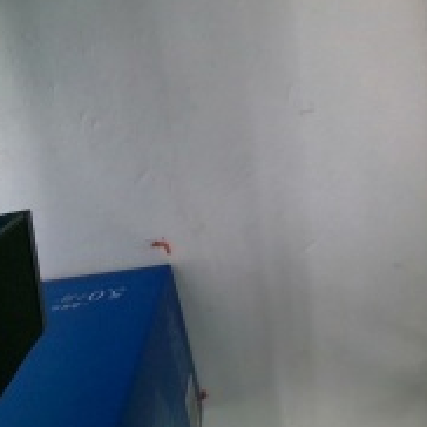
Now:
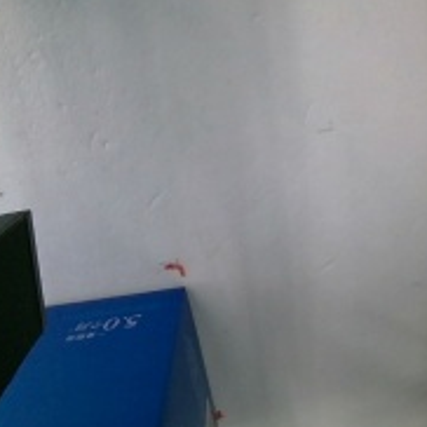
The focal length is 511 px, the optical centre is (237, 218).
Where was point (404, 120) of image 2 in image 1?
[384, 103]
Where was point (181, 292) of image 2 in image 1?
[166, 269]
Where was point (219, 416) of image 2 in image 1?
[203, 396]
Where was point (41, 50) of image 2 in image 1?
[33, 31]
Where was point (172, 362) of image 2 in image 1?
[150, 329]
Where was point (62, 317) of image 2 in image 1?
[50, 291]
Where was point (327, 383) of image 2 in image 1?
[310, 365]
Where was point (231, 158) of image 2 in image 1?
[215, 138]
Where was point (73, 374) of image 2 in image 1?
[55, 339]
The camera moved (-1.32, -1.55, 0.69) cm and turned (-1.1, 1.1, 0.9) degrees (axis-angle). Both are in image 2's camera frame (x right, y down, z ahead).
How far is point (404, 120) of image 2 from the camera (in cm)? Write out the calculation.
In image 1: (384, 103)
Lens distortion: small
Without the rotation = (384, 103) rotated by (1.1, -1.1, -0.9) degrees = (372, 91)
Parallax in x = 372 - 404 = -32 px
Pixels from centre = 372 - 237 = 135 px
Depth = (focal length · move right - pixels from centre · move ahead) / parallax = (511 · (-1.32) - 135 · 0.69) / (-32) = (-674.52 - 93.15) / (-32) = -767.67 / (-32) = 24.0 cm
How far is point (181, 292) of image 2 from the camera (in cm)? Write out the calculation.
In image 1: (166, 269)
Lens distortion: small
Without the rotation = (166, 269) rotated by (1.1, -1.1, -0.9) degrees = (157, 260)
Parallax in y = 260 - 292 = -32 px
Pixels from centre = 260 - 218 = 42 px
Depth = (focal length · move down - pixels from centre · move ahead) / parallax = (511 · (-1.55) - 42 · 0.69) / (-32) = (-792.05 - 28.98) / (-32) = -821.03 / (-32) = 25.7 cm
